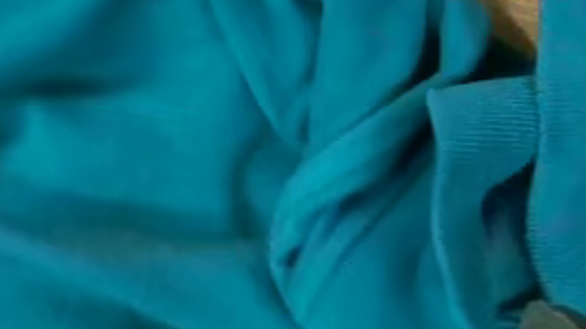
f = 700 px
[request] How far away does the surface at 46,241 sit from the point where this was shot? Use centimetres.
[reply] Roughly 26.2 centimetres.
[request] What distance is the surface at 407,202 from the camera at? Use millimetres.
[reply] About 229 millimetres.
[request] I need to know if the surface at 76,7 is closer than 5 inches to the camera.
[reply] no
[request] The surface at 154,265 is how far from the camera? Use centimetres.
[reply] 25.3 centimetres.
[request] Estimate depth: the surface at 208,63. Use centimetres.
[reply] The surface at 208,63 sits about 26.7 centimetres away.
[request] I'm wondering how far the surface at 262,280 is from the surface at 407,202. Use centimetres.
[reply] They're about 5.7 centimetres apart.
